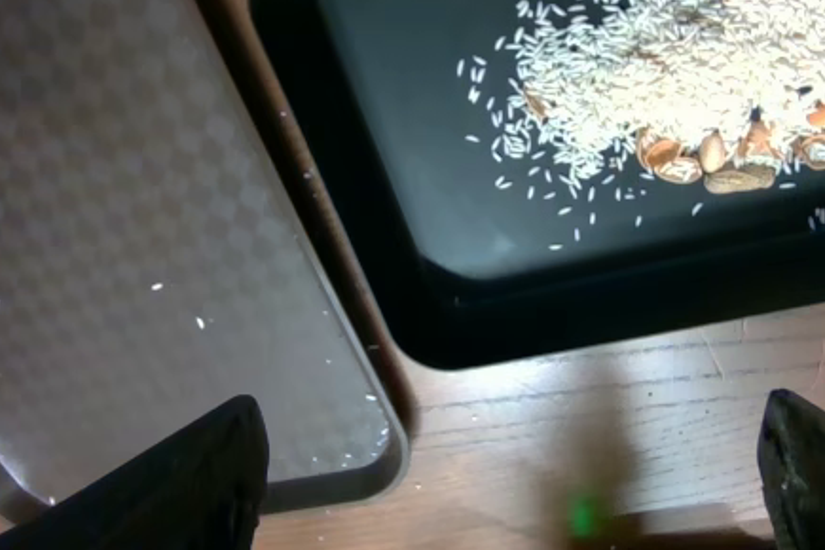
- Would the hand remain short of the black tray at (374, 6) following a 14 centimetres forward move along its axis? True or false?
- true
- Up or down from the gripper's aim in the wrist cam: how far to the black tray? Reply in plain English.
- Approximately 4.7 centimetres up.
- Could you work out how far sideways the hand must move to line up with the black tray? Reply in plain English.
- 5.3 centimetres left, roughly.
